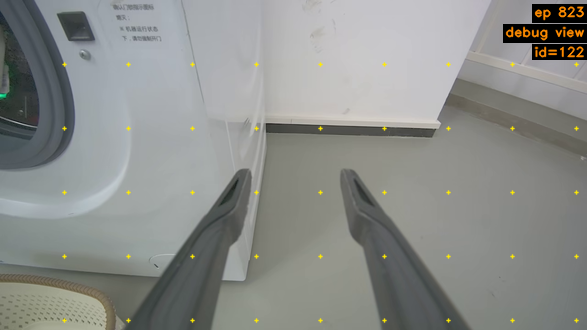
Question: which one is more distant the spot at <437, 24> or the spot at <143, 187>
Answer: The spot at <437, 24>

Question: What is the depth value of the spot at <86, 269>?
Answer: About 17.4 inches

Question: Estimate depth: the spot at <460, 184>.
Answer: About 28.7 inches

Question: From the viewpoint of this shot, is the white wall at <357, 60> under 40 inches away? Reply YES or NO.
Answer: YES

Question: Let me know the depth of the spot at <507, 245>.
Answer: About 22.2 inches

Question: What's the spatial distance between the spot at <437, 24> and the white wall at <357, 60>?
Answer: About 9.8 inches

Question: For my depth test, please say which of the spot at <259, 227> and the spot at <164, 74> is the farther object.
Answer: The spot at <259, 227>

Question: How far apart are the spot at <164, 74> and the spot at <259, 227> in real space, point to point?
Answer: About 18.9 inches

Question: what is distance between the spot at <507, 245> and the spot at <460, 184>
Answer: About 8.7 inches

